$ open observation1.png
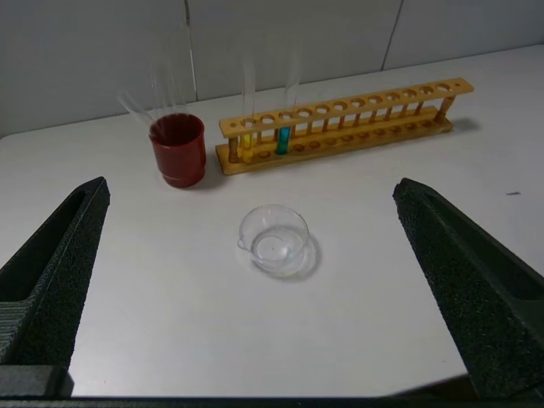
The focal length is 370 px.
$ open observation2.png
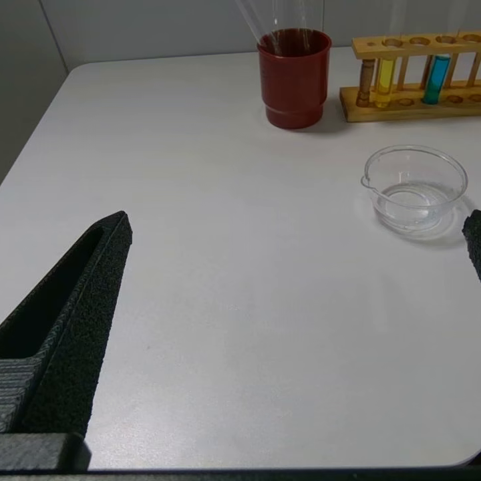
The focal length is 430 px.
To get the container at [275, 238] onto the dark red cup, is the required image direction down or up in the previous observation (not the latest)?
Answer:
up
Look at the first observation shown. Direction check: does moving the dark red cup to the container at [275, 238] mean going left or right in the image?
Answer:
right
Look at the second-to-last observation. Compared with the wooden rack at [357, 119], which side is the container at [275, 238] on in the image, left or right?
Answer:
left
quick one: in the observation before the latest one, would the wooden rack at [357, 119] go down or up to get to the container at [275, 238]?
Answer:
down
